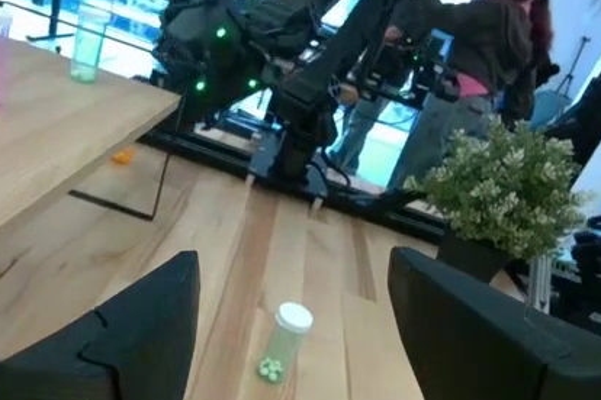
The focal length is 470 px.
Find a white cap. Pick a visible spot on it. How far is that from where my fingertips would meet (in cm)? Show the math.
Where the fingertips would meet: at (293, 270), depth: about 11.0 cm
White cap: at (295, 319), depth: about 35.3 cm
Ahead = object depth - fingertip depth = 35.3 - 11.0 = 24.3 cm
Right of the fingertips: about 2.4 cm
Down from the fingertips: about 7.9 cm
Total distance = sqrt(ahead^2 + right^2 + down^2) = sqrt(24.3^2 + 2.4^2 + 7.9^2) = 25.7 cm
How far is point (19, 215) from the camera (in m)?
0.215
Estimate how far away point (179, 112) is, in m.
0.575
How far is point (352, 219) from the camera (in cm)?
71.9
